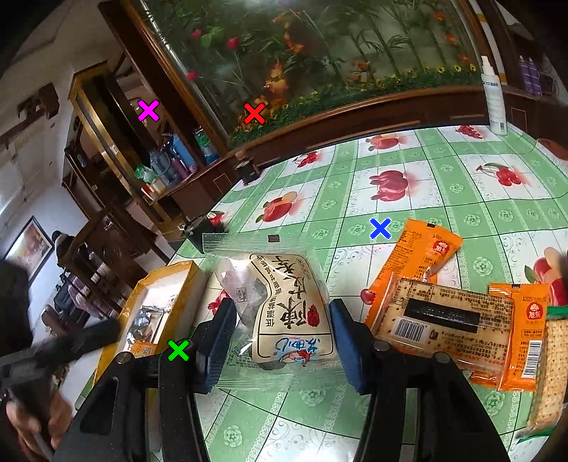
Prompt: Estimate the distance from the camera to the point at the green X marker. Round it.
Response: 7 cm

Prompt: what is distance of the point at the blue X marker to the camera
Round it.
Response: 25 cm

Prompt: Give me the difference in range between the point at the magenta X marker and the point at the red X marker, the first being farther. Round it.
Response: 51 cm

